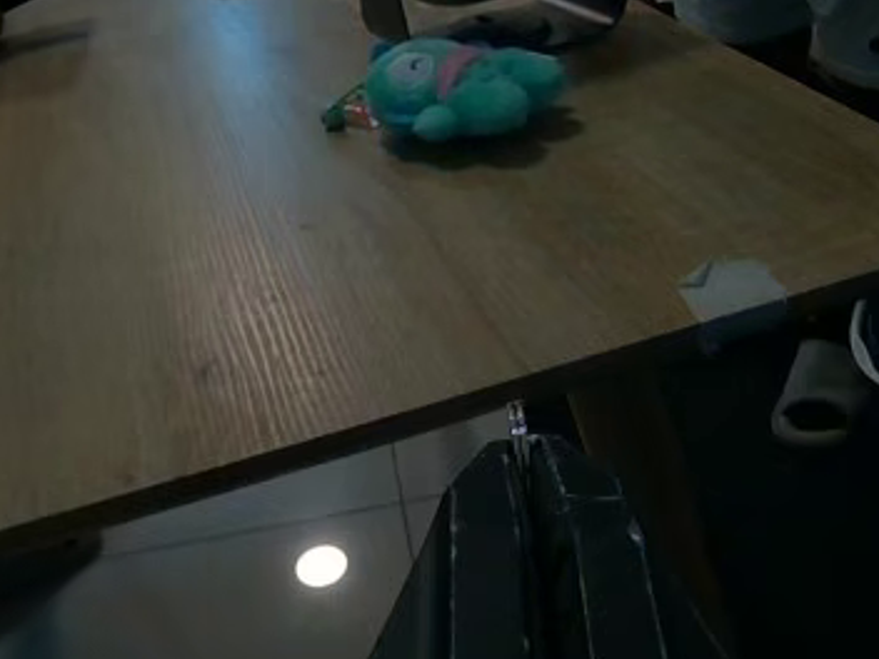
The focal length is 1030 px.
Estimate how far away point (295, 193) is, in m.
0.45
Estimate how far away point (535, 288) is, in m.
0.36
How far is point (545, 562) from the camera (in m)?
0.09
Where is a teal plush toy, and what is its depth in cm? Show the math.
Location: (438, 91)
Endpoints: (368, 91), (563, 91)
Size in pixels = 563 - 368 = 195 px
True size ~ 8.8 cm
Depth = focal length * true size / size in pixels = 1030 * 8.8 / 195 = 46.5 cm
